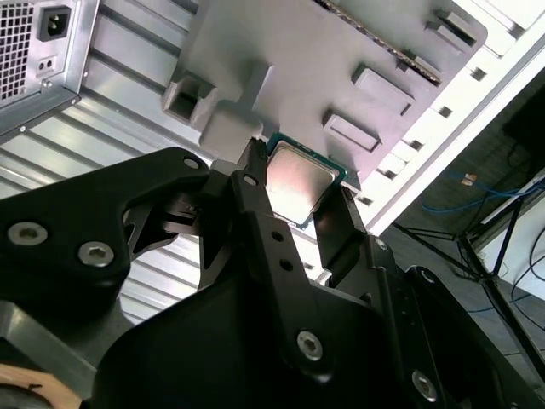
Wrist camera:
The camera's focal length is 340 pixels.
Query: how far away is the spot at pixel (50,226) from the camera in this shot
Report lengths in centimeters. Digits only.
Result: 6.5
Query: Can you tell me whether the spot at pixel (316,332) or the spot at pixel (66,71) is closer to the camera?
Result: spot at pixel (316,332)
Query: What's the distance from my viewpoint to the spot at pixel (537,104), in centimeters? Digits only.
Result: 111.5
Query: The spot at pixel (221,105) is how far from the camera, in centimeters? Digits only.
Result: 18.3
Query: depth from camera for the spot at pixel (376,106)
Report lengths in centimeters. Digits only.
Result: 31.0
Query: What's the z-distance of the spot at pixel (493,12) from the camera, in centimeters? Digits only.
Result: 26.7
